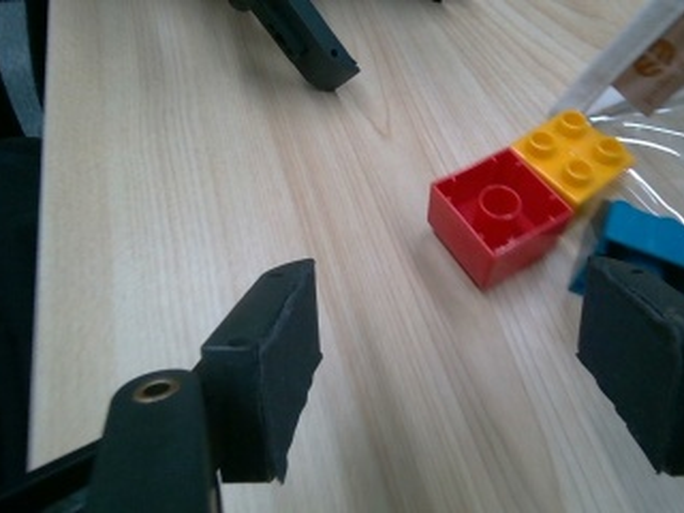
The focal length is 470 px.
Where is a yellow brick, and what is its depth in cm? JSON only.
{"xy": [578, 157], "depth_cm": 15.6}
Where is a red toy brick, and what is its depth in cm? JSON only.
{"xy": [499, 216], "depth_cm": 13.7}
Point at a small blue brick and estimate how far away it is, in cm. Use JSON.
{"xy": [638, 238], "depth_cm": 12.5}
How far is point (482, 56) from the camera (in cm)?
21.4
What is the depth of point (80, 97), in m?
0.188
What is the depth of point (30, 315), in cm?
15.5
